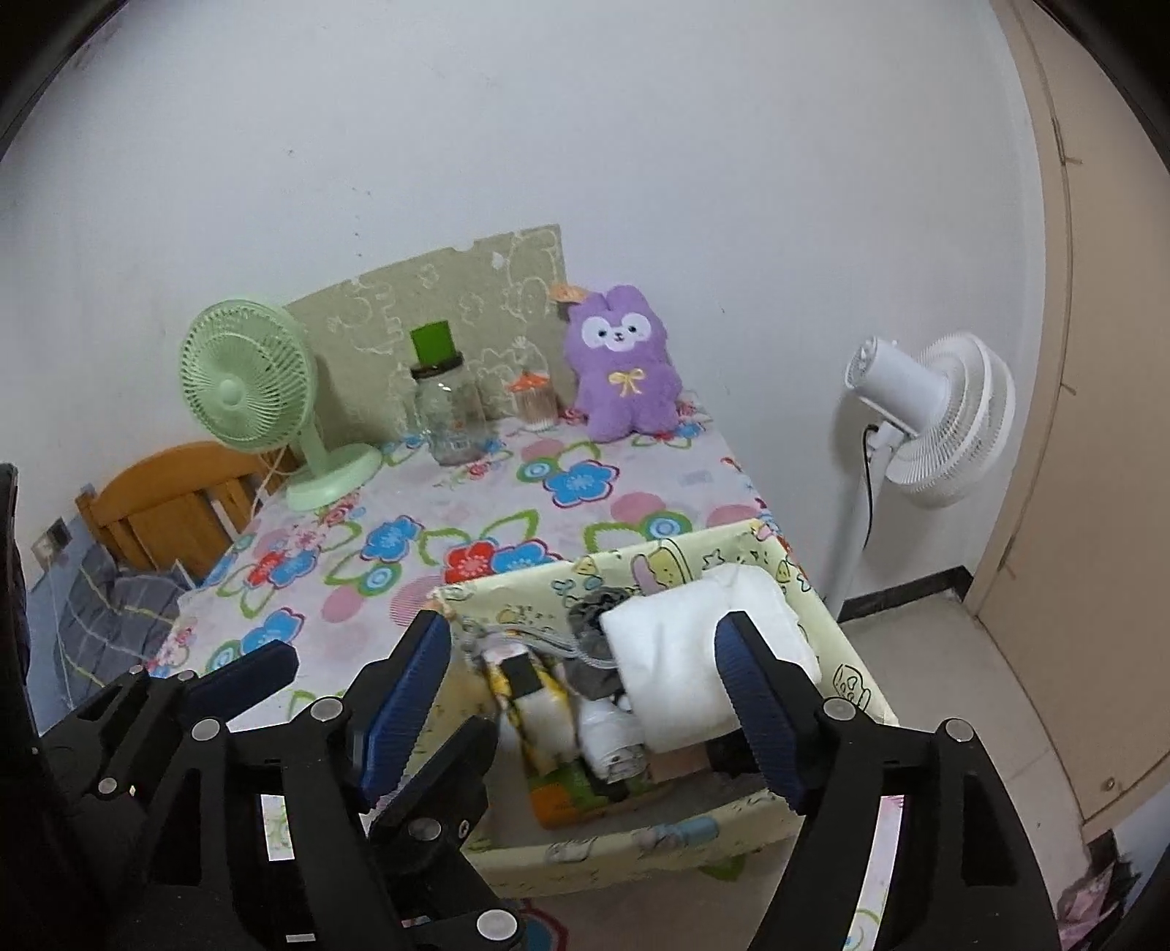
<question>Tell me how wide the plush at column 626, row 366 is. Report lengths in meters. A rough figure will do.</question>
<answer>I'd estimate 0.13 m.</answer>
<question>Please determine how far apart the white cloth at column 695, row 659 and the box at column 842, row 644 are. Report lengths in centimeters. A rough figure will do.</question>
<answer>It's about 7 cm.</answer>
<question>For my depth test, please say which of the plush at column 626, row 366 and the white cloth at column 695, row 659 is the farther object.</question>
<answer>Looks like the plush.</answer>
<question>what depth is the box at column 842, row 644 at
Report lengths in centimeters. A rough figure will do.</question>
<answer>About 17 cm.</answer>
